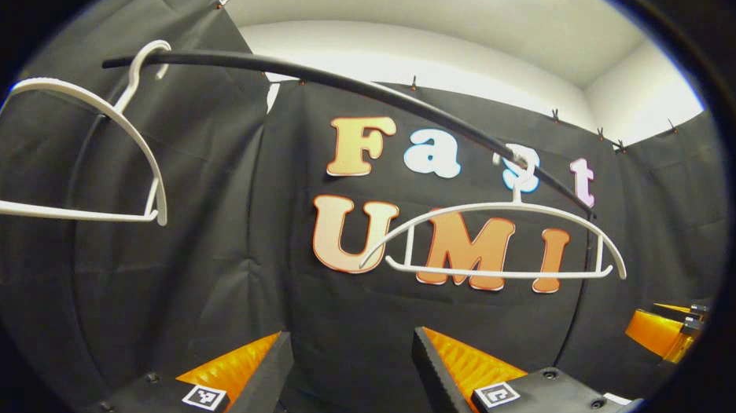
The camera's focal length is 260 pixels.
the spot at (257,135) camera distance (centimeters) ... 105.6
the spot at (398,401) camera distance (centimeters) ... 69.7
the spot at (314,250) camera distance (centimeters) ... 93.3
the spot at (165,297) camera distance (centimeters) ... 52.4
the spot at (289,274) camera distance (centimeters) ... 95.5
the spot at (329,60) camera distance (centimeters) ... 135.2
